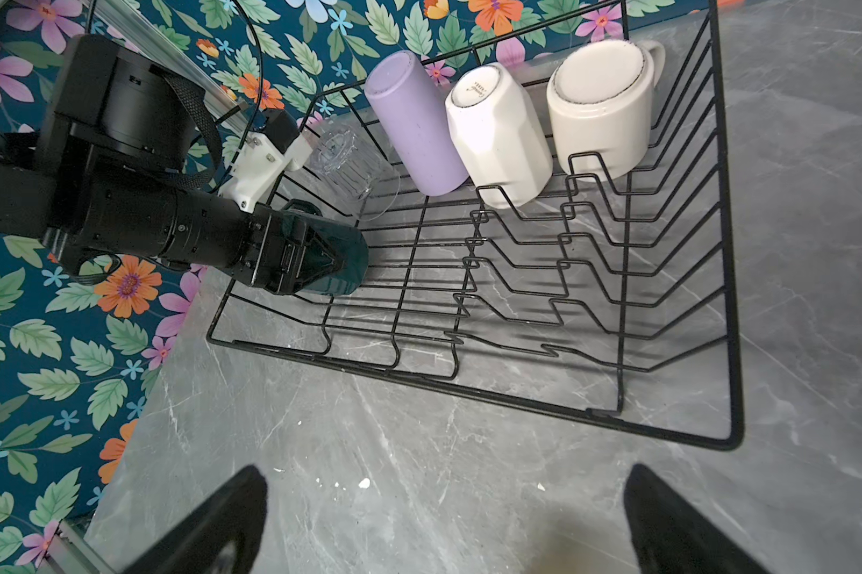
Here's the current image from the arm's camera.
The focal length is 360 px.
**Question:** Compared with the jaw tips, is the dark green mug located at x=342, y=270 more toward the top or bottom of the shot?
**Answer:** top

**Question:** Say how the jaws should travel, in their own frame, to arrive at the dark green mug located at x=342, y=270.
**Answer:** left by 10.2 cm, down by 8.0 cm, forward by 29.5 cm

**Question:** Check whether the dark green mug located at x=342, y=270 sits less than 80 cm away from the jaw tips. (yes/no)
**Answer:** yes

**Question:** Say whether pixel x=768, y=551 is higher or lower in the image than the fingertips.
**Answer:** lower

